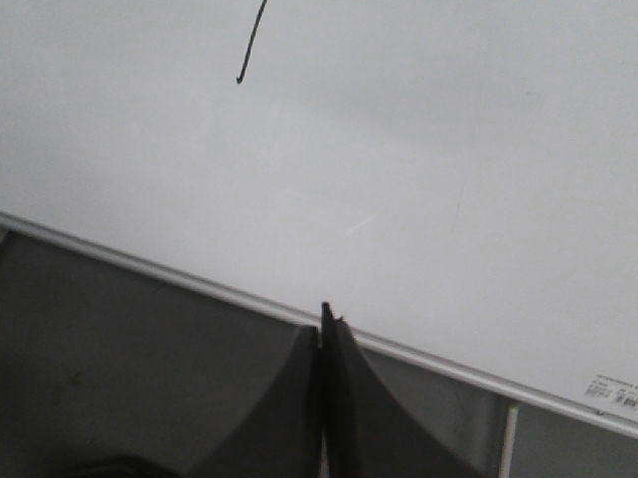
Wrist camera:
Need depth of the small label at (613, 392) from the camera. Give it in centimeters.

44.4 cm

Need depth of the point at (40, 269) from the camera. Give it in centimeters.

121.4 cm

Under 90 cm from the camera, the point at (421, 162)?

yep

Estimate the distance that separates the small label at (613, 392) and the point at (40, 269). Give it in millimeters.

1213 mm

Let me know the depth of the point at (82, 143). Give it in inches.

17.9 in

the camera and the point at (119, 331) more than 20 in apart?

yep

